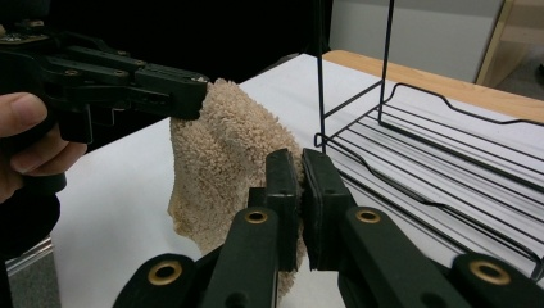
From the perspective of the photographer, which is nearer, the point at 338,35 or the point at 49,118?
the point at 49,118

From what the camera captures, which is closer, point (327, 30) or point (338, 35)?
point (327, 30)

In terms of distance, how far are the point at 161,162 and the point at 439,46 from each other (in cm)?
143.0

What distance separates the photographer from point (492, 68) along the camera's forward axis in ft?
4.135

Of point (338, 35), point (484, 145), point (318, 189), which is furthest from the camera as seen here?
point (338, 35)

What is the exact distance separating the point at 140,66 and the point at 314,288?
205 mm

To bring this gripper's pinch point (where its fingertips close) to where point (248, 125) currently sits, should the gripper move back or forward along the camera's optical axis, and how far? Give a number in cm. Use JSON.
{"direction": "forward", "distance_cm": 3.0}

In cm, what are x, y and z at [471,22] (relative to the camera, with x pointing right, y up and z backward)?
(84.7, 55.7, -117.2)

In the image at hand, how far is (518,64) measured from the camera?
155.7 centimetres

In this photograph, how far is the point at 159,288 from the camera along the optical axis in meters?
0.050

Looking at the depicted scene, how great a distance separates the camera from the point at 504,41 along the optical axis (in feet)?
3.942

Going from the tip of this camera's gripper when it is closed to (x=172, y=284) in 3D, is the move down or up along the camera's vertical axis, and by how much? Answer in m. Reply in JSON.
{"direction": "down", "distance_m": 0.018}

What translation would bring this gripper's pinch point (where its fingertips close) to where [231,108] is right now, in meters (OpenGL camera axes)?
(-0.031, 0.031, -0.041)

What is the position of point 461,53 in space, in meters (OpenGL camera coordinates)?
(0.863, 0.458, -1.258)

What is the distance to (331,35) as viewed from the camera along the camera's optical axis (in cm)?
176.4

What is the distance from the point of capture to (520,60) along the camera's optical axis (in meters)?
1.533

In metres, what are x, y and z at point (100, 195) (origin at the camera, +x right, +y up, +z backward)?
(-0.209, -0.051, -0.339)

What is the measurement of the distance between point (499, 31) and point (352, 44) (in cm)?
72.5

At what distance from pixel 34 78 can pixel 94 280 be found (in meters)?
0.196

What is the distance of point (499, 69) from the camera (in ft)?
4.444

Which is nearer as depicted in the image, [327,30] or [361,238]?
[361,238]

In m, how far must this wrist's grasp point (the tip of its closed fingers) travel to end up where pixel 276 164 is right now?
0.018

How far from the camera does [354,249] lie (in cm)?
6.2

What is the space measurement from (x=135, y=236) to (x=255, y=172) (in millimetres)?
215

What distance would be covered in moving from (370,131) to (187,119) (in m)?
0.264

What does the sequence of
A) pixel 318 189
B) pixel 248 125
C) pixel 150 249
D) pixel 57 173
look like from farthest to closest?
pixel 150 249 → pixel 57 173 → pixel 248 125 → pixel 318 189

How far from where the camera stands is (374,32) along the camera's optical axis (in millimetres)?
1534
